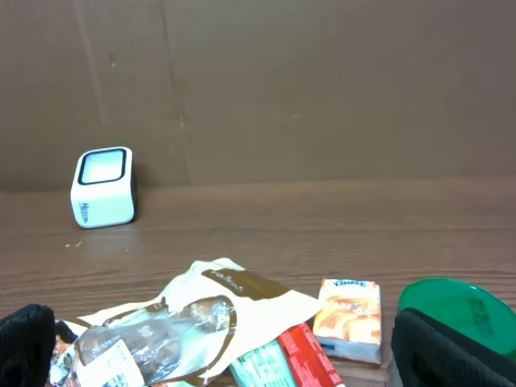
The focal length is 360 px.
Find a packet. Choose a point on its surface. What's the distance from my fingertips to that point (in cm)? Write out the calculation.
Where the fingertips would meet: at (224, 324), depth ≈ 9.5 cm
Packet: at (348, 319), depth ≈ 29.3 cm
Forward = object depth - fingertip depth = 29.3 - 9.5 = 19.8 cm
Right of the fingertips ≈ 10.3 cm
Down from the fingertips ≈ 6.9 cm
Straight-line distance = √(forward² + right² + down²) = √(19.8² + 10.3² + 6.9²) = 23.4 cm
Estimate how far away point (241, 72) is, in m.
0.561
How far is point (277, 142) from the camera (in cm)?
59.9
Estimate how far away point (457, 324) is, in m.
0.211
